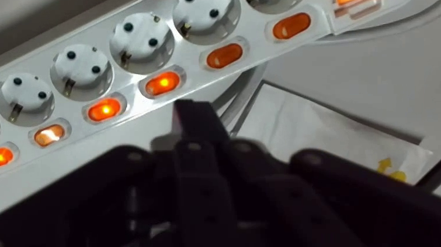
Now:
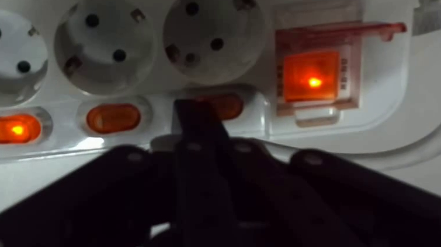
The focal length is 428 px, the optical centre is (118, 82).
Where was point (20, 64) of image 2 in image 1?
[150, 42]
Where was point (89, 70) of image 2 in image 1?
[199, 30]
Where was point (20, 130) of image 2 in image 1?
[166, 83]
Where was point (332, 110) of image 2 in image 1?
[375, 0]
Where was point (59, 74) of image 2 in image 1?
[182, 39]
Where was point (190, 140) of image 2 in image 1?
on the gripper
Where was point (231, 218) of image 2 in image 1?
on the gripper
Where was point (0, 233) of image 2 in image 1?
on the gripper
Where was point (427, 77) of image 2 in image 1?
out of view
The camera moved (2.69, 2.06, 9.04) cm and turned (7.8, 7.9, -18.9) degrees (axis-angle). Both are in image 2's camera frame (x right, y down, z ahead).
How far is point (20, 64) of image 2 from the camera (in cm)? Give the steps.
Match in image 1: (150, 42)
Lens distortion: small
Without the rotation = (150, 42) rotated by (-7.8, -7.9, 18.9) degrees = (94, 102)
Shift in x = 94 - 20 = 74 px
Pixels from centre = 94 - 118 = -24 px
Depth = (focal length · move right - pixels from centre · move ahead) / shift = (428 · 2.69 - (-24) · 9.04) / 74 = (1151.32 - (-216.96)) / 74 = 1368.28 / 74 = 18.5 cm
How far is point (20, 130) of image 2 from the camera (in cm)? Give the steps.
Match in image 1: (166, 83)
Lens distortion: small
Without the rotation = (166, 83) rotated by (-7.8, -7.9, 18.9) degrees = (95, 146)
Shift in x = 95 - 20 = 75 px
Pixels from centre = 95 - 118 = -23 px
Depth = (focal length · move right - pixels from centre · move ahead) / shift = (428 · 2.69 - (-23) · 9.04) / 75 = (1151.32 - (-207.92)) / 75 = 1359.24 / 75 = 18.1 cm
